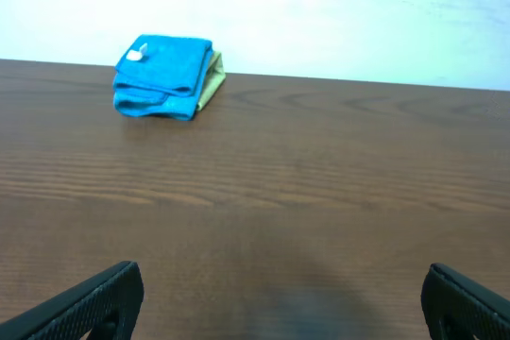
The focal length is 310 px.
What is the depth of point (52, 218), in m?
0.291
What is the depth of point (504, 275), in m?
0.283
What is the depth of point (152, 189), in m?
0.332
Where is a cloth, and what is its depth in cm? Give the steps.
Position in the image: (159, 81)
Endpoints: (117, 74), (204, 80)
Apparent size = √((204 − 117)² + (80 − 74)²) = 87 px
Real size ≈ 12.0 cm
Depth = focal length × real size / apparent size = 310 × 12.0 / 87 = 42.8 cm
